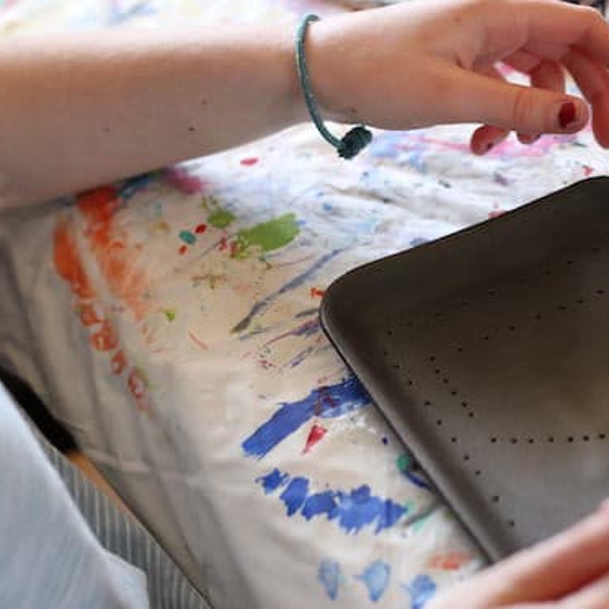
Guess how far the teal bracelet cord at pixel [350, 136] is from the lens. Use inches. 27.3 in, roughly.
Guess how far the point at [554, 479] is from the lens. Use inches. 22.7 in, roughly.
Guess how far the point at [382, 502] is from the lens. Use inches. 23.1 in, roughly.
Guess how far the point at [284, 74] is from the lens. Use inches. 26.8 in, roughly.
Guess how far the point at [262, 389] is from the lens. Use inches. 24.9 in, roughly.
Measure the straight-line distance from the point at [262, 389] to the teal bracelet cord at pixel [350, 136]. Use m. Close to 0.125 m.
